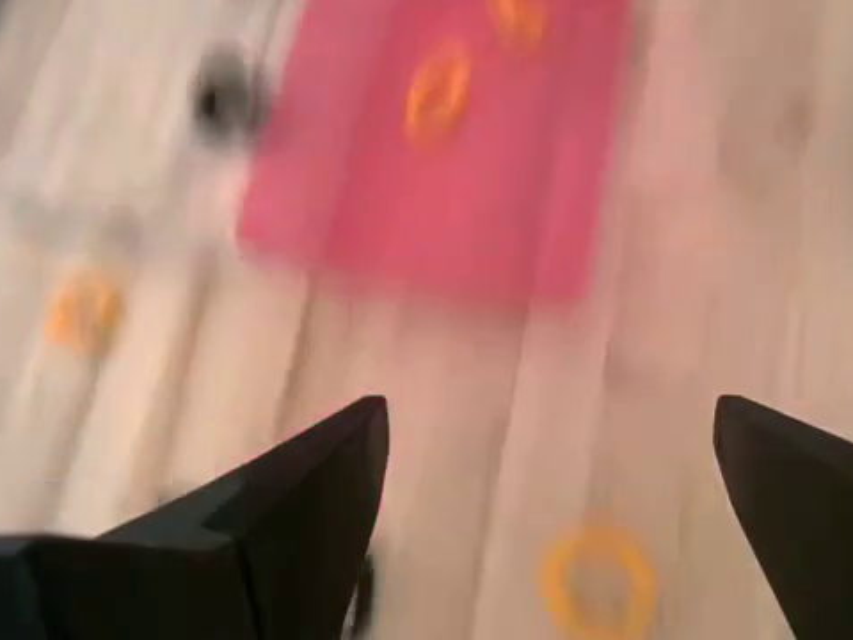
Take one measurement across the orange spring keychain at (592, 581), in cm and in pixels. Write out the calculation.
Physical size ≈ 5.4 cm
Edge pixels: (542, 581), (654, 581)
Size in the image = 654 − 542 = 112 px
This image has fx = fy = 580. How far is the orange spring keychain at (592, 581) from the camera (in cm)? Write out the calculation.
Depth = focal length × physical size / size in the image = 580 × 5.4 / 112 = 28.0 cm
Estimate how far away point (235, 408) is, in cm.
34.1
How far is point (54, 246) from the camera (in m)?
0.401
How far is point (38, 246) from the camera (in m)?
0.405
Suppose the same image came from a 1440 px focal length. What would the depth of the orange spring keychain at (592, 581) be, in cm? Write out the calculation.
Depth = focal length × physical size / size in the image = 1440 × 5.4 / 112 = 69.4 cm
